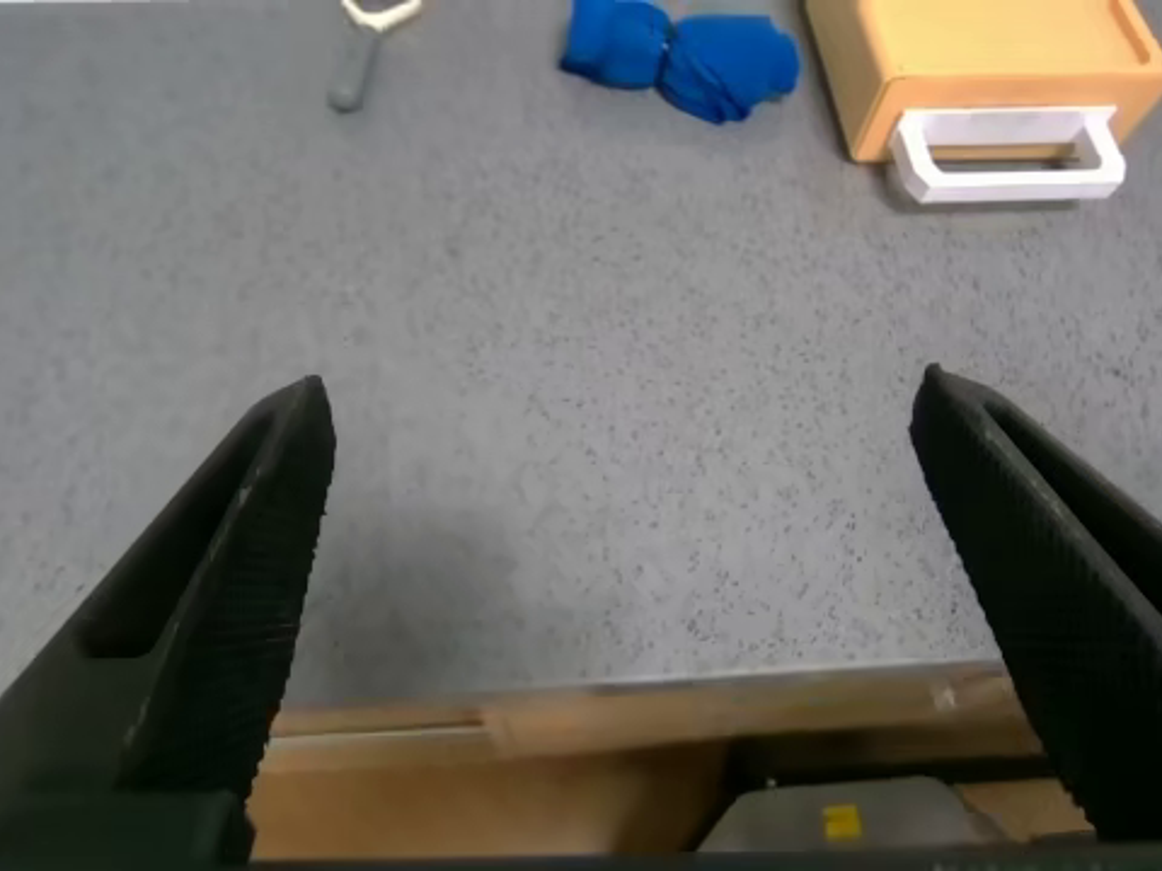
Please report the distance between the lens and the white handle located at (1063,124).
About 54 centimeters from the camera.
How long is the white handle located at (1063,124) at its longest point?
Estimated 15 centimeters.
